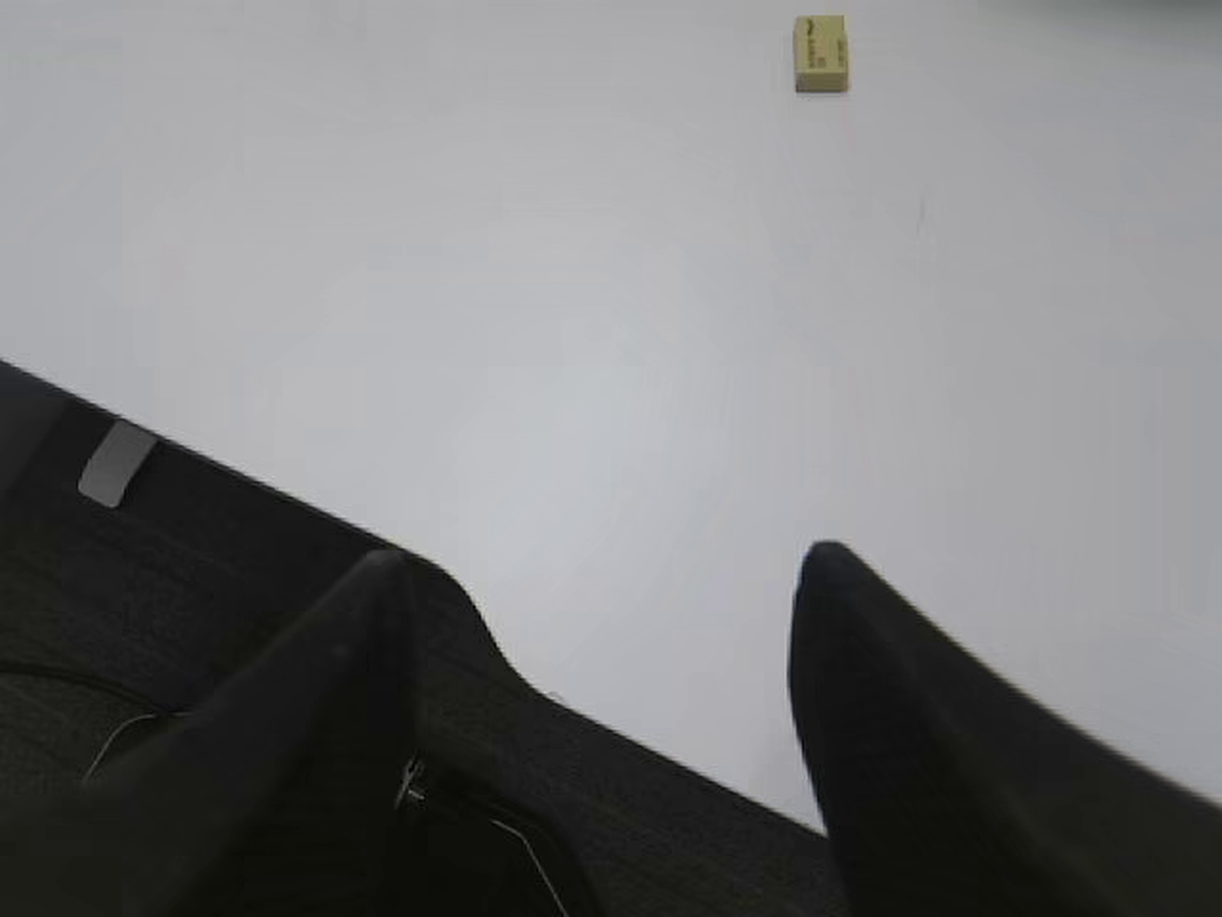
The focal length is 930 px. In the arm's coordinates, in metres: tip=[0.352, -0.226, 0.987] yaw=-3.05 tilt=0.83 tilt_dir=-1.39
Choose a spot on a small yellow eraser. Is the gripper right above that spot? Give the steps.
Small yellow eraser: at (821, 39)
Spot straight below the gripper: (661, 740)
Offset right in the picture ~ 0.079 m
Offset up in the picture ~ 0.283 m
Picture right, in the arm's axes = (cos(yaw), sin(yaw)) = (cos(-3.05), sin(-3.05)) = (-0.996, -0.091)
Picture up, in the arm's axes = (-sin(yaw), cos(yaw)) = (0.091, -0.996)
Move = offset right * picture right + offset up * picture up = 0.079 * (-0.996, -0.091) + 0.283 * (0.091, -0.996) = (-0.053, -0.289) m
Goal = tip + move = (0.352, -0.226) + (-0.053, -0.289) = (0.299, -0.515) m
Distance to move = sqrt((-0.053)**2 + (-0.289)**2) = 0.294 m
Lined up (within 0.02 m)? 0.294 >= 0.02, so no
